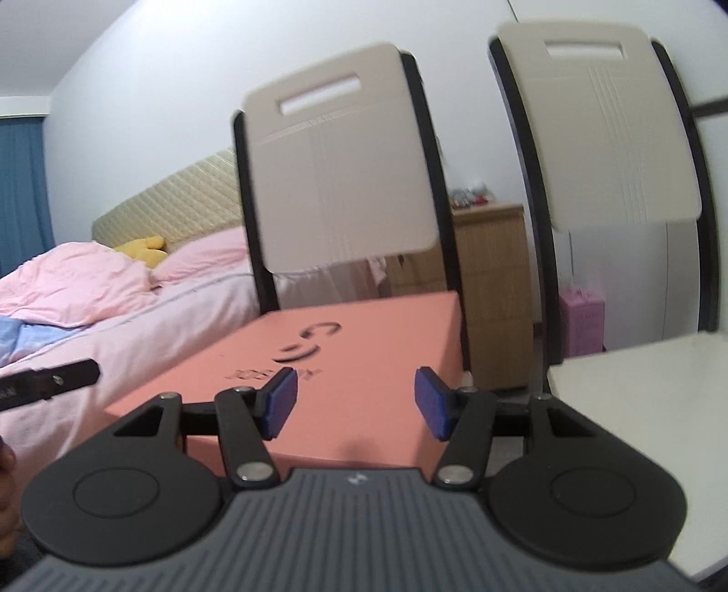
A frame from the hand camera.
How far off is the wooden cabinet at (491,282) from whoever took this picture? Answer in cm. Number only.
87.8
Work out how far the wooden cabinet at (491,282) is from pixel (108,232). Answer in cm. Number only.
206.2
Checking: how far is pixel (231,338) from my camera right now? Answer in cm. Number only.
43.5
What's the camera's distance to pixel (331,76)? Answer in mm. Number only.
463
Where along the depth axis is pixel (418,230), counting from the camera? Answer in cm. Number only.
46.3
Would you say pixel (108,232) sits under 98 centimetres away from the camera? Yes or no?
no
